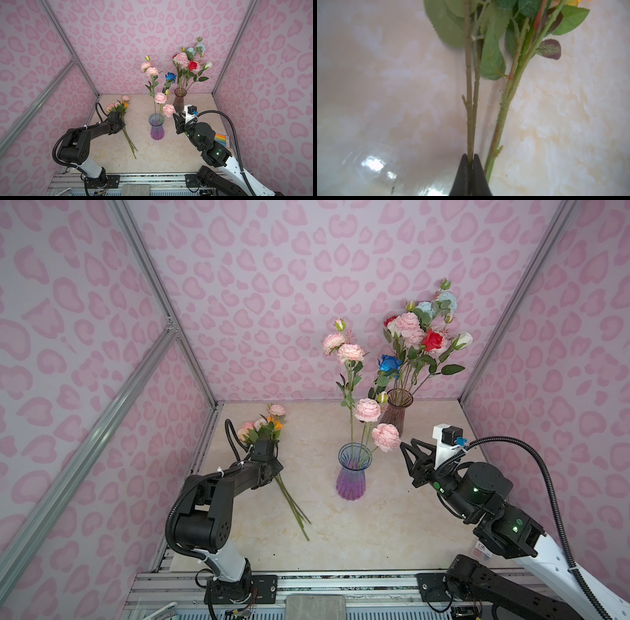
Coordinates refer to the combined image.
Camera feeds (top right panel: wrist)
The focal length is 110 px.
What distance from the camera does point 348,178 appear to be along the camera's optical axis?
0.265ft

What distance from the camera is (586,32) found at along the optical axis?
157 mm

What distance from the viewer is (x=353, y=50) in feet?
0.270

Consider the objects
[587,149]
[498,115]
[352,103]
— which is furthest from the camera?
[587,149]

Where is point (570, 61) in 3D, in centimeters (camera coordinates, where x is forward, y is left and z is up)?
(14.7, -13.6, 4.6)

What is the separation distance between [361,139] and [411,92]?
48 mm

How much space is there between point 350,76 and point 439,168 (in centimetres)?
9.8

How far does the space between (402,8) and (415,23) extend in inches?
0.57

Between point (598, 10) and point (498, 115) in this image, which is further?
point (598, 10)

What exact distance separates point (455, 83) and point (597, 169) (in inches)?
9.42

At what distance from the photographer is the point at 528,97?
0.128 metres

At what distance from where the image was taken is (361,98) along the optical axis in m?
0.084

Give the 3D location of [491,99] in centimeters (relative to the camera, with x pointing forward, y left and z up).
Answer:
(11.4, -2.3, -0.2)

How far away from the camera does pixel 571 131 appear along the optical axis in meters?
0.147

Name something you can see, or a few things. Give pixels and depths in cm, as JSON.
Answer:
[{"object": "leaves", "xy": [493, 59], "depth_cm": 9.7}]

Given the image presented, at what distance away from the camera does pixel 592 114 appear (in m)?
0.159

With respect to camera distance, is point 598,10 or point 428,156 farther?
point 598,10

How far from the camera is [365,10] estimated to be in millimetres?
84
